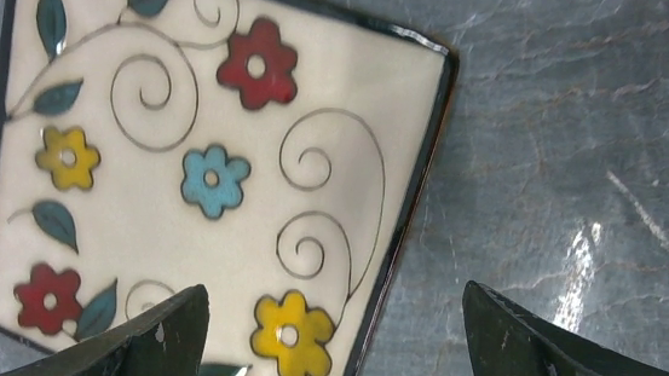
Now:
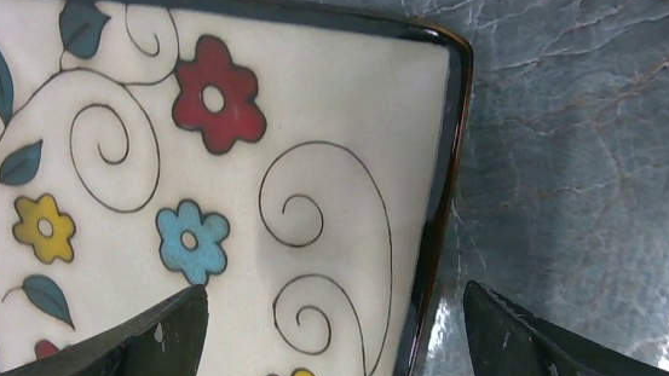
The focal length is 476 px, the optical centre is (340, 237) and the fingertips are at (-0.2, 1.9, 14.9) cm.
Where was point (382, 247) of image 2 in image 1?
[377, 196]
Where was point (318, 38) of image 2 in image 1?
[354, 34]
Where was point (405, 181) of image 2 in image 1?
[401, 148]
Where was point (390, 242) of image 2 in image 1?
[383, 193]
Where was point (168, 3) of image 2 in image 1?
out of view
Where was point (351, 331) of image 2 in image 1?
[341, 258]
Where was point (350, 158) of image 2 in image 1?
[360, 126]
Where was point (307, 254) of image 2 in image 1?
[314, 196]
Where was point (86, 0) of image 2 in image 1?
out of view
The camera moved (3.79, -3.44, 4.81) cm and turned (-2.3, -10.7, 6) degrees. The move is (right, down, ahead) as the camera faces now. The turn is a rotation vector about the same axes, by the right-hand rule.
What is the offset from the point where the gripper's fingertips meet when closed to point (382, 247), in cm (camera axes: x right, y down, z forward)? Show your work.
In image 1: (377, 196)
Lens distortion: small
Without the rotation = (377, 196) rotated by (2.3, 10.7, -6) degrees = (463, 166)
Disparity in x = 463 - 382 = 81 px
Pixels from centre = 463 - 340 = 123 px
Depth = (focal length * move right - pixels from centre * move ahead) / disparity = (476 * 3.79 - 123 * 4.81) / 81 = (1804.04 - 591.63) / 81 = 1212.41 / 81 = 15.0 cm
Right of the camera = (x - centre x) * depth / focal length = (382 - 340) * 15.0 / 476 = 1.3 cm
Down from the camera = (y - centre y) * depth / focal length = (247 - 237) * 15.0 / 476 = 0.3 cm
From the fingertips = (right, down, depth) - fingertips = (1.3, 0.3, 15.0) - (-0.2, 1.9, 14.9) = (1.5, -1.6, 0.1) cm
Between the fingers? maybe
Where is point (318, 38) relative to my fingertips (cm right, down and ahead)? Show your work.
In image 1: (354, 34)
Lens distortion: small
Without the rotation = (354, 34) rotated by (2.3, 10.7, -6) degrees = (422, 2)
Disparity in x = 422 - 318 = 104 px
Pixels from centre = 422 - 340 = 82 px
Depth = (focal length * move right - pixels from centre * move ahead) / disparity = (476 * 3.79 - 82 * 4.81) / 104 = (1804.04 - 394.42) / 104 = 1409.62 / 104 = 13.6 cm
Right of the camera = (x - centre x) * depth / focal length = (318 - 340) * 13.6 / 476 = -0.6 cm
Down from the camera = (y - centre y) * depth / focal length = (38 - 237) * 13.6 / 476 = -5.7 cm
From the fingertips = (right, down, depth) - fingertips = (-0.6, -5.7, 13.6) - (-0.2, 1.9, 14.9) = (-0.4, -7.6, -1.3) cm
Between the fingers? no
